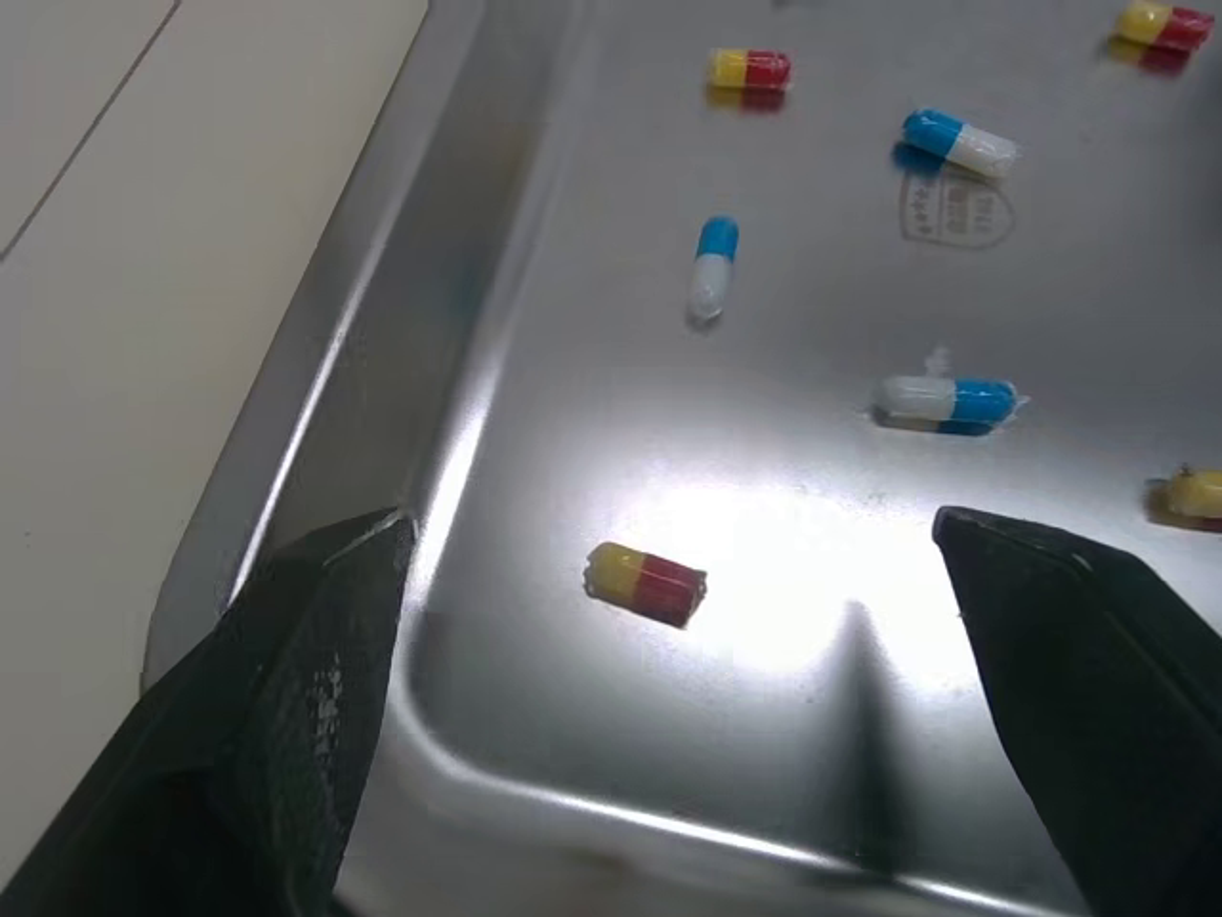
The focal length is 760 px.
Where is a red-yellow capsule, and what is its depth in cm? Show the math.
Location: (648, 583)
Edges: (587, 565), (699, 603)
Span in pixels = √((699 - 587)² + (603 - 565)²) = 118 px
Actual span ≈ 1.9 cm
Distance from the camera = focal length · actual span / span in pixels = 760 · 1.9 / 118 = 12.2 cm
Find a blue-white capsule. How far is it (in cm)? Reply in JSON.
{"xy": [711, 264], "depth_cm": 14.6}
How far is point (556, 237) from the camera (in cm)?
15.6
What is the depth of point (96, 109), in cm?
19.3
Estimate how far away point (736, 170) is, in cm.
16.4
